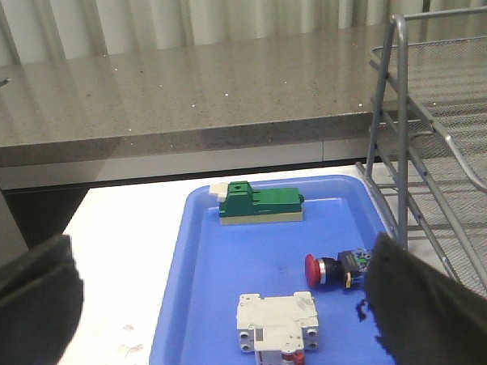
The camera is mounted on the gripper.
Is the blue tray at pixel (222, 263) left or right of the gripper, and by how much?
-> Left: 3mm.
Along the gripper's forward direction, how far do the fingertips have left to the blue tray?
[1] 624mm [2] 1172mm [3] 2199mm [4] 332mm
-> 4
